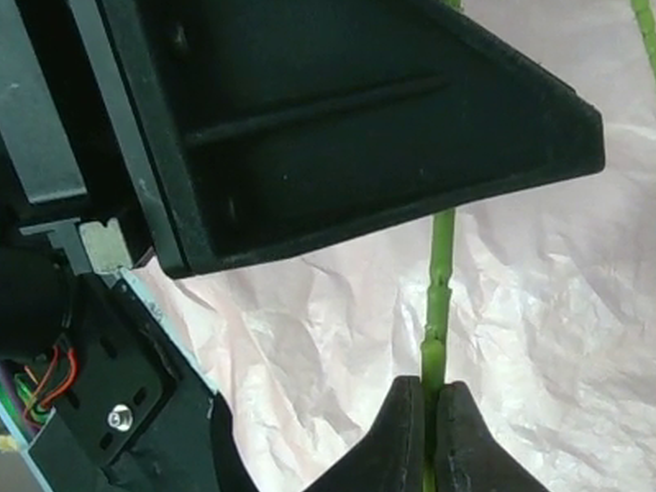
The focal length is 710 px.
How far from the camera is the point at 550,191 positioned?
11.27 inches

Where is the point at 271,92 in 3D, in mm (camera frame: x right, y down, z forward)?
(-9, -27, 132)

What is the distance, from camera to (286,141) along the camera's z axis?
13.5 cm

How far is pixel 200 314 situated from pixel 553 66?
0.191 m

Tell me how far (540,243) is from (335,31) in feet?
0.590

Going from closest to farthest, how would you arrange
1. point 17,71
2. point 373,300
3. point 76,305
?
point 17,71, point 373,300, point 76,305

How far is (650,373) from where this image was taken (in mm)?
261

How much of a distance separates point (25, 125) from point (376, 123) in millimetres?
58

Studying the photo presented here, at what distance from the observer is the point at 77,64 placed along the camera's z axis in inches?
5.11

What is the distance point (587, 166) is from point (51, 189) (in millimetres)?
97

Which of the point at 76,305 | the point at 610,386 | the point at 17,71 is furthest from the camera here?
the point at 76,305

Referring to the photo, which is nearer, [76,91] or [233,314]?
[76,91]

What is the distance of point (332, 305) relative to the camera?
12.43 inches

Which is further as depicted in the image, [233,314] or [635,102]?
[233,314]

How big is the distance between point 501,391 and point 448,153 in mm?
180

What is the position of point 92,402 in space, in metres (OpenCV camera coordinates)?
(-0.127, 0.087, 0.406)

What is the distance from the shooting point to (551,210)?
0.284 meters

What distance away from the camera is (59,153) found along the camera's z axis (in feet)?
0.402

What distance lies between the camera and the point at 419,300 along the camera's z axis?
0.980 feet

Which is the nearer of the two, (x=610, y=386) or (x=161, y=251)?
(x=161, y=251)

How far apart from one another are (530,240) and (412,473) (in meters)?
0.209

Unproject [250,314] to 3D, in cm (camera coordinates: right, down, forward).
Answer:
(-3.4, 3.1, 32.8)

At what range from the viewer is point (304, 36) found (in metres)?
0.129
